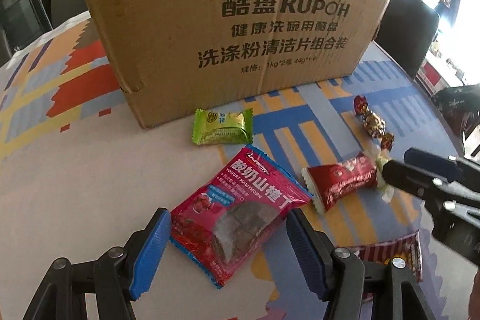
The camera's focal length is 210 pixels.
Prompt: Name the smaller of the two real objects: the red hawthorn snack packet @ (232, 214) or the small green packet @ (213, 128).
Response: The small green packet

Prompt: When the small green packet @ (213, 128) is moved to the red hawthorn snack packet @ (232, 214), is the motion up or down in the image?
Response: Down

